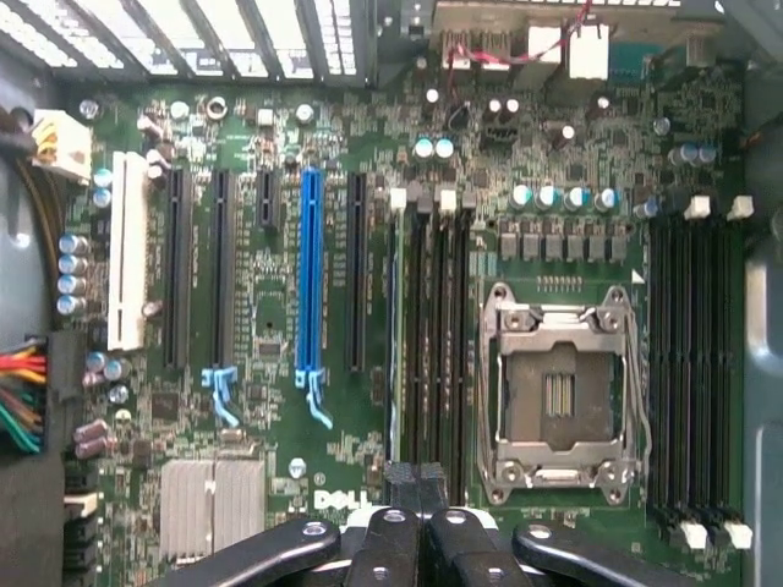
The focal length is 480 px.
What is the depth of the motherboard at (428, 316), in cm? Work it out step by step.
Actual size ≈ 32.2 cm
Edge pixels: (66, 316), (740, 316)
Apparent size = 740 - 66 = 674 px
Depth = focal length * actual size / apparent size = 480 * 32.2 / 674 = 22.9 cm
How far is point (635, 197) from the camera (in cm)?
23.1
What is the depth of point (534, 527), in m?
0.093
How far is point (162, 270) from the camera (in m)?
0.226
